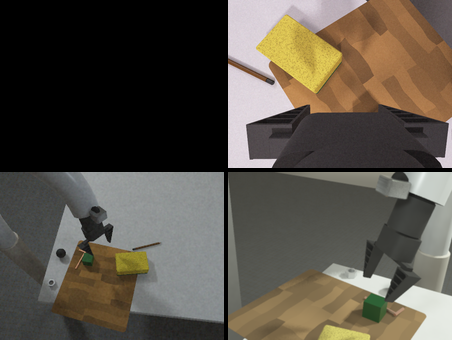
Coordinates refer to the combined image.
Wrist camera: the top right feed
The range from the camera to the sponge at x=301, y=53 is 21.5 centimetres.
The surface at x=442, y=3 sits 50.5 centimetres from the camera.
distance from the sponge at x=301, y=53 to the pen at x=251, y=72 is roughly 9.9 centimetres
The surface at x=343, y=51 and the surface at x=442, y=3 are 49.2 centimetres apart.
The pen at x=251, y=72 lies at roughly 24.0 centimetres from the camera.
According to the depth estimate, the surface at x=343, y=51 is 25.8 centimetres from the camera.
